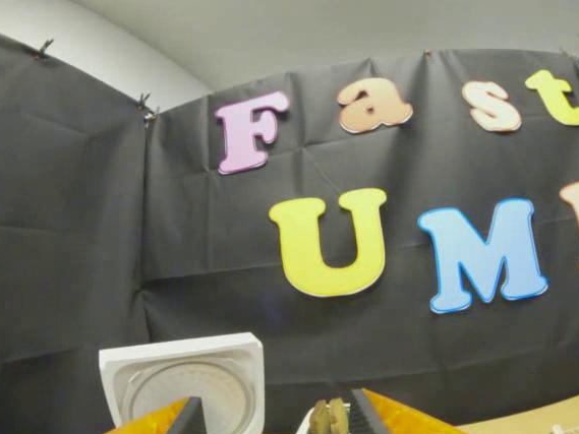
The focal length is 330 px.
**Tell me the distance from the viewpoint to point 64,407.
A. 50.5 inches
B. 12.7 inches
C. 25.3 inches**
C

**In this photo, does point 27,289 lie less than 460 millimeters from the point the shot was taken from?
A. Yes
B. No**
B

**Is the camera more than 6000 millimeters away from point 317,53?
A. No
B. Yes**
A

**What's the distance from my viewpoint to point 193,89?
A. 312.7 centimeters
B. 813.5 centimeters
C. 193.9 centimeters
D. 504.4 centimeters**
A

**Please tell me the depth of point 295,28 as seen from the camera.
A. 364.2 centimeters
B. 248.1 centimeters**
B

